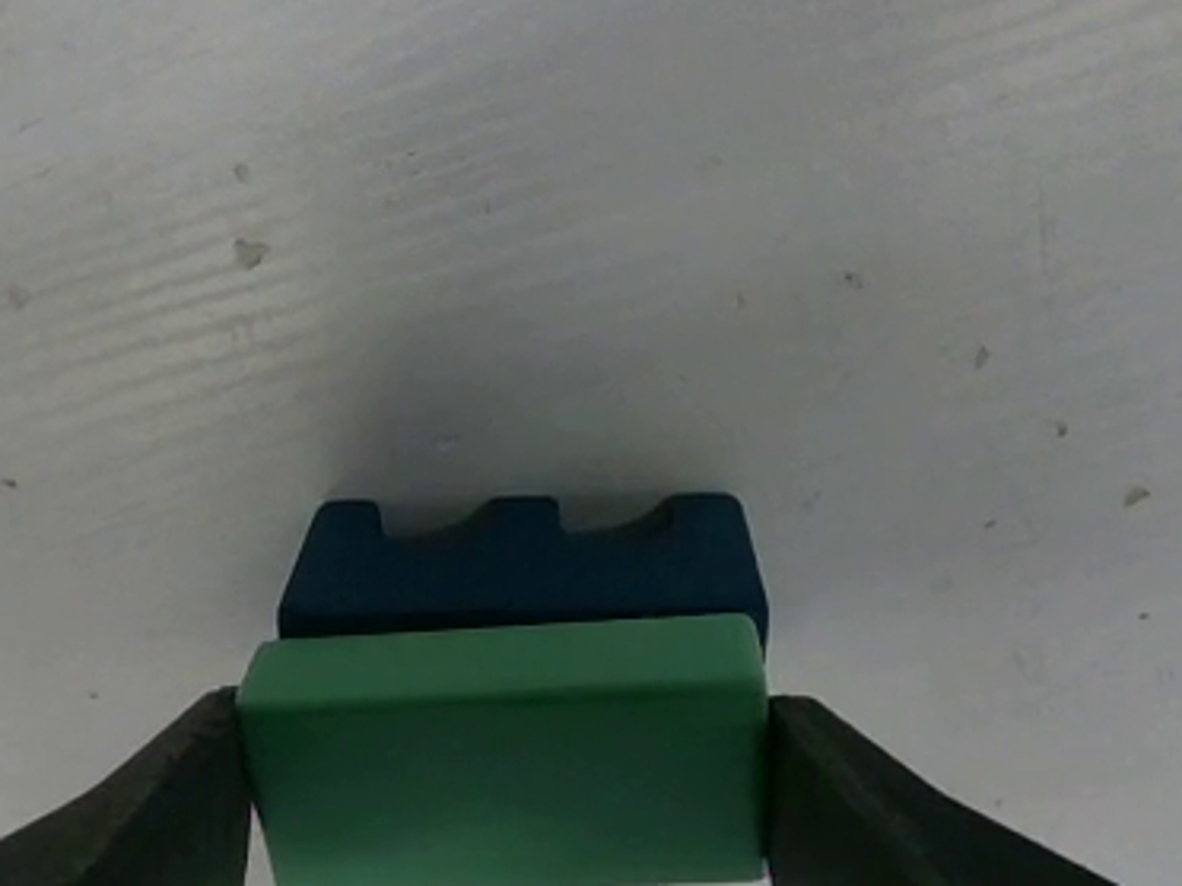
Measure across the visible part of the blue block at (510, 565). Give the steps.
Real span: about 5.7 cm
Opposite edges: (297, 565), (754, 565)
Apparent span = 754 - 297 = 457 px
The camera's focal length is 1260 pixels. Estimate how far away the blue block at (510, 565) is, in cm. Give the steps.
Depth = focal length * real span / apparent span = 1260 * 5.7 / 457 = 15.7 cm
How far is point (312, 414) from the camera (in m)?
0.167
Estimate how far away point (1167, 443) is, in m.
0.169
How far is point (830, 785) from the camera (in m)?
0.103
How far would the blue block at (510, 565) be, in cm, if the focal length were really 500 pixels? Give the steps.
Depth = focal length * real span / apparent span = 500 * 5.7 / 457 = 6.2 cm
